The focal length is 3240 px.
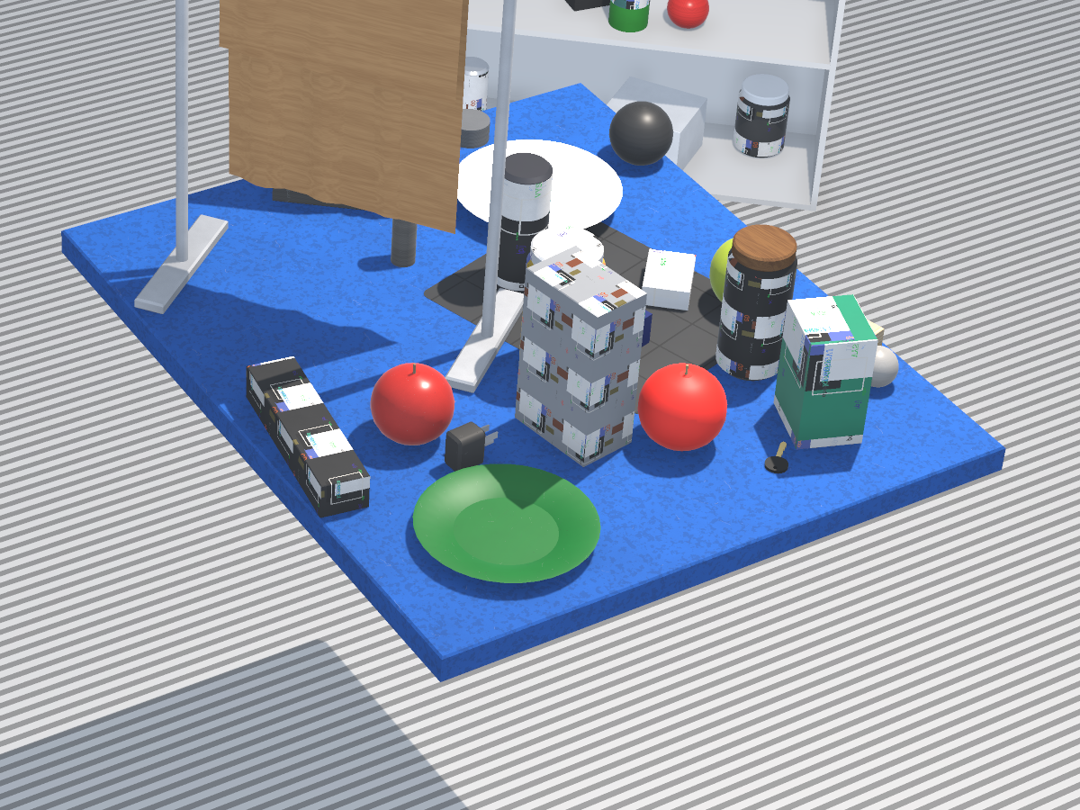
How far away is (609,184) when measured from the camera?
3309 millimetres

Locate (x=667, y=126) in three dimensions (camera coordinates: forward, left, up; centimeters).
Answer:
(334.3, -13.1, 28.7)

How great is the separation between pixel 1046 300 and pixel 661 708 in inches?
44.22

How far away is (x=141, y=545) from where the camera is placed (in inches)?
167.90

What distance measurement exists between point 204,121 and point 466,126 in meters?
1.790

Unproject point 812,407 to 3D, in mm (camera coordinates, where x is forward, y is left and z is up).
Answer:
(2978, -250, -2)

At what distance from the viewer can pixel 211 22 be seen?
5.339m

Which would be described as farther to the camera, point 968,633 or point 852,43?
point 852,43

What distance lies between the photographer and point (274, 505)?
4350mm

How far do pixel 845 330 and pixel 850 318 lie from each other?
0.070ft

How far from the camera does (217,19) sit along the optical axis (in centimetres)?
534.7

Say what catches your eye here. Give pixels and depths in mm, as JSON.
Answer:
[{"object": "jar", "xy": [756, 301], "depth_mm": 3024}, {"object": "can", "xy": [522, 214], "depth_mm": 3117}]

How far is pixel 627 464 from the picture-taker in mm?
2972

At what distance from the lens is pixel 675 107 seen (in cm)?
503.7

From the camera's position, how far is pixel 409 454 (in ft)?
9.717

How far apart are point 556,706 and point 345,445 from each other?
1.228 meters

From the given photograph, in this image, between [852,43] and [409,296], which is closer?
[409,296]
